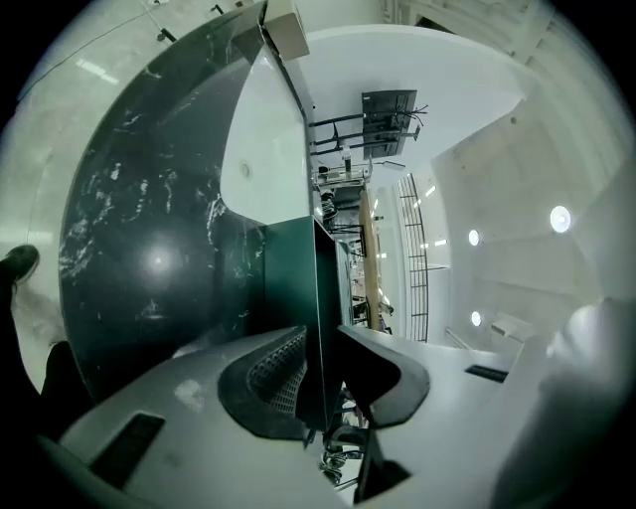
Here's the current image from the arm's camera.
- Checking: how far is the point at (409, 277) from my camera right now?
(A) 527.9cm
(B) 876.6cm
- A
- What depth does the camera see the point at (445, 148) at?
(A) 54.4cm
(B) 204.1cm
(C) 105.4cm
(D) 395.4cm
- B
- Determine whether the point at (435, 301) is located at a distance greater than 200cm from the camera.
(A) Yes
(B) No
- A
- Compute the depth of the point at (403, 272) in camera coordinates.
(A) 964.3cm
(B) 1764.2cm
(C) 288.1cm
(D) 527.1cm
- D
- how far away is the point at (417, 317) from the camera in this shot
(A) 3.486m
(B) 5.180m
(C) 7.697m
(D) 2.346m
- B
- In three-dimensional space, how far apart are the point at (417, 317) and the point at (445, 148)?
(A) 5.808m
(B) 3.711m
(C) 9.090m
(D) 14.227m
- A
